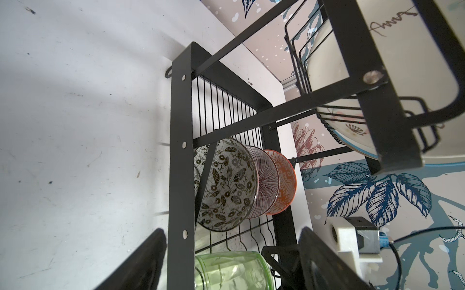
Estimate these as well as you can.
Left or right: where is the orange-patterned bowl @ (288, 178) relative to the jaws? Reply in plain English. Pretty sure it's right.
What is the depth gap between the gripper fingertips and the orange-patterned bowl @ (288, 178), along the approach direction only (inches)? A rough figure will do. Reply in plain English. Looks like 7 in.
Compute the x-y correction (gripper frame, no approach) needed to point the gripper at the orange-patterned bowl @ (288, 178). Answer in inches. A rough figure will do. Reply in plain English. It's 4 in to the right and 4 in down in the gripper's frame.
